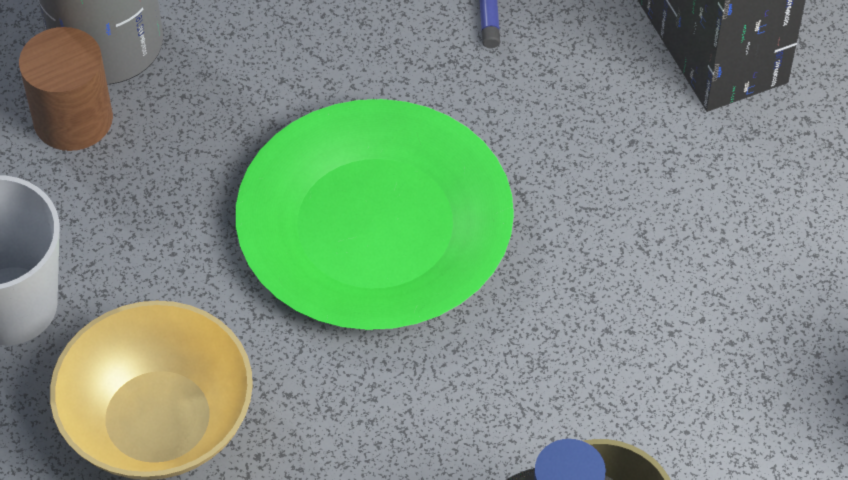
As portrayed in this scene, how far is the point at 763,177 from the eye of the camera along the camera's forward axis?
4.778ft

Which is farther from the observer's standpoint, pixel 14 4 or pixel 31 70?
pixel 14 4

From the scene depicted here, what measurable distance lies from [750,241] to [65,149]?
43.0 cm

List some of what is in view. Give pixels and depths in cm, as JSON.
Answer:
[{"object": "cylinder", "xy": [66, 88], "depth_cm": 142.0}]

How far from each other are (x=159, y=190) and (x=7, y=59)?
14.7 centimetres

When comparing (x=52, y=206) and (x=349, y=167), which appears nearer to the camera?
(x=52, y=206)

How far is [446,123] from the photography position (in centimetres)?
146.0

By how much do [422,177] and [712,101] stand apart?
19.1 cm

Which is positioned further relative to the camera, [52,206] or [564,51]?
[564,51]

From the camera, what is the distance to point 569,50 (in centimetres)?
151.2

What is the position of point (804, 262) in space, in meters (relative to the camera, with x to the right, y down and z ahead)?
(0.231, 0.014, 1.422)

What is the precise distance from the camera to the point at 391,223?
56.44 inches

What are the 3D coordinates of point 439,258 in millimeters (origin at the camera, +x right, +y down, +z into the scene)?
(9, 11, 1419)

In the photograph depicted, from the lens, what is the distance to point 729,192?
1450 mm

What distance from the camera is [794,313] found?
140.2 cm

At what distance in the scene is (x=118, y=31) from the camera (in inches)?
57.21

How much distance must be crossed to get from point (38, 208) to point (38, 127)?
0.112 m

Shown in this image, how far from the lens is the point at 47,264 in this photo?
1.333m
